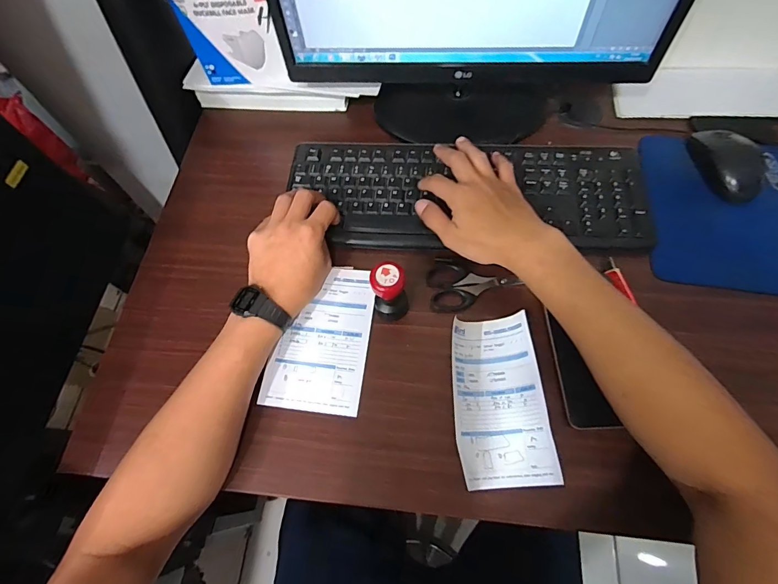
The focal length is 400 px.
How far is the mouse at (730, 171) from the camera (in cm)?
48.7
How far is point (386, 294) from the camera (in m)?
0.400
